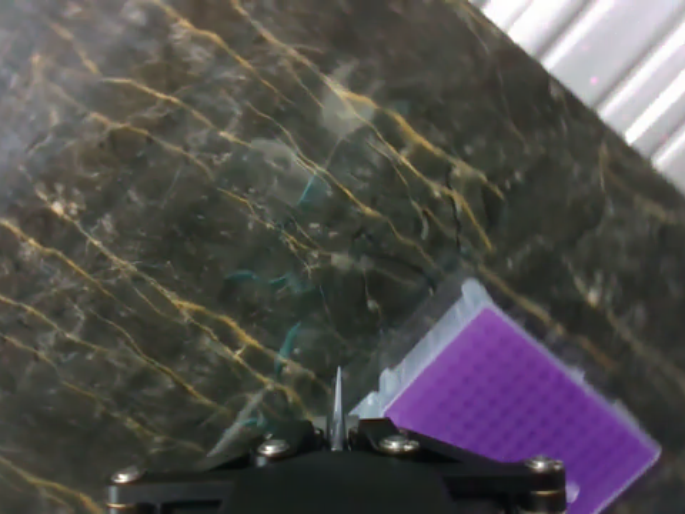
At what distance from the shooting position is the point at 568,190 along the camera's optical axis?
340 millimetres

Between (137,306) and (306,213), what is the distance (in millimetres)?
110

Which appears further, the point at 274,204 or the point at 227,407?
the point at 227,407

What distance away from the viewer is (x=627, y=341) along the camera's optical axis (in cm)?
36.1

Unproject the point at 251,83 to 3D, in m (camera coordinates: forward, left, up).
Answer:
(0.332, 0.047, 0.089)

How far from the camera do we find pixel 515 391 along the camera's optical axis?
322 mm

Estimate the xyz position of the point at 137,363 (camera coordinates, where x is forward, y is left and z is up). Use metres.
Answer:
(0.374, 0.118, -0.061)

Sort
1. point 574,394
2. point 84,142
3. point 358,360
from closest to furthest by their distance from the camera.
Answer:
point 574,394, point 84,142, point 358,360

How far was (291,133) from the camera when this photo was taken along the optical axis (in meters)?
0.337

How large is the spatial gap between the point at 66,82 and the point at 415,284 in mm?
213

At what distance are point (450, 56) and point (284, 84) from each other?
85 mm

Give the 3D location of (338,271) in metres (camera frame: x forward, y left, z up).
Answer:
(0.356, 0.002, -0.008)

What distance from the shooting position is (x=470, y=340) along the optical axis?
316 millimetres

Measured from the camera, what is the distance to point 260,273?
1.174ft

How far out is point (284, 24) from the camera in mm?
324

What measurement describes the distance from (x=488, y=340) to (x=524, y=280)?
0.181ft

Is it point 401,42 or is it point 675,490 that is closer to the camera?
point 401,42

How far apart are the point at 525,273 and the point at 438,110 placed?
101 millimetres

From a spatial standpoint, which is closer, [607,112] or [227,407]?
[607,112]

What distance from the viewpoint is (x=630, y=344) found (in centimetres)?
36.1

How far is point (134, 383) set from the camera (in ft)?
1.238

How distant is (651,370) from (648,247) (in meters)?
0.072

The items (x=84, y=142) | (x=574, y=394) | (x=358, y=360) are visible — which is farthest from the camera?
(x=358, y=360)
